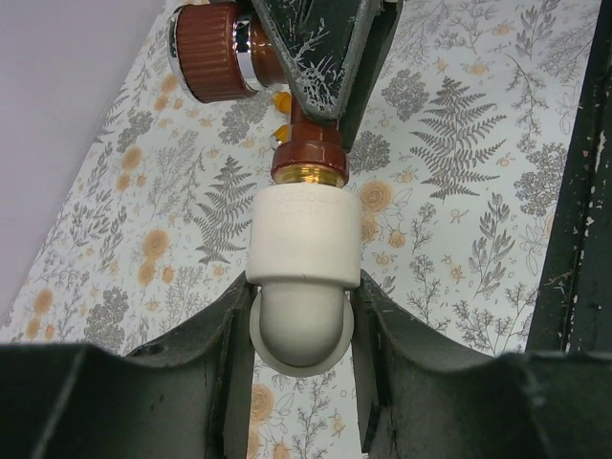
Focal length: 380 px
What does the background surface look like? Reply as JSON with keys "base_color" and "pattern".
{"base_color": "off-white", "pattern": "ferns, leaves and flowers"}

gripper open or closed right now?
Closed, or nearly so

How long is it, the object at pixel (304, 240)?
0.059 meters.

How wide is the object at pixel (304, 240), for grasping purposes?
0.035 meters.

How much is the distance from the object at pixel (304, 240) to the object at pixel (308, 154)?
0.031 meters.

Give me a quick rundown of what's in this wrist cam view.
A dark gripper reaches in from the bottom, with a smooth white rounded piece at its tip. Just beyond it is a reddish-brown cylindrical part with a gold-coloured collar, joined to a dark angular piece and another reddish-brown cylinder with a silvery band. Behind everything is a pale surface printed with ferns and flowers.

